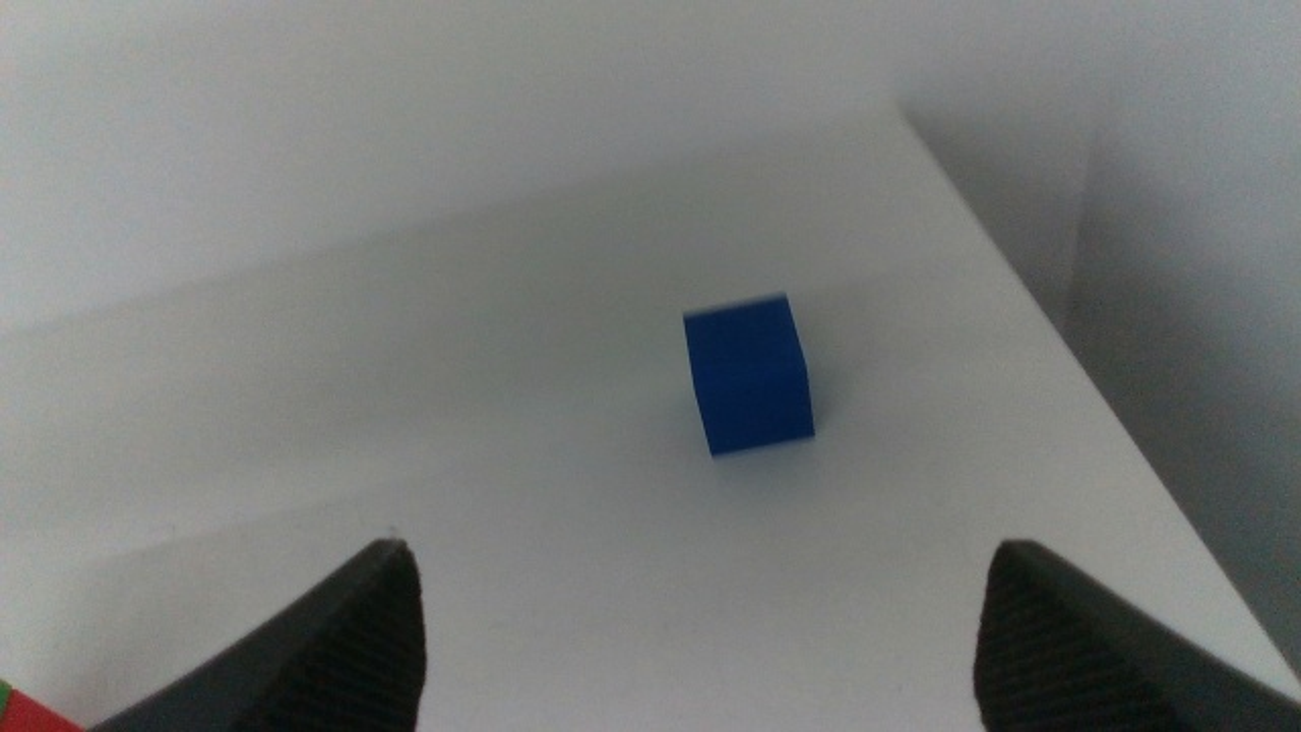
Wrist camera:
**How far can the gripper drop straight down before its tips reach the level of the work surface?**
The tips are 22.6 cm up.

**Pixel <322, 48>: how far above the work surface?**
Its height is 12.5 cm.

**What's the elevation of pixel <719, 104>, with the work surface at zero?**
It's 2.5 cm up.

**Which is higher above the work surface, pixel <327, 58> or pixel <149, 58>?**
It's pixel <149, 58>.

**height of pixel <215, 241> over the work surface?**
Its height is 2.5 cm.

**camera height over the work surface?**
The camera is at 33.3 cm.

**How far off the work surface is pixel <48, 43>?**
It's 16.9 cm up.

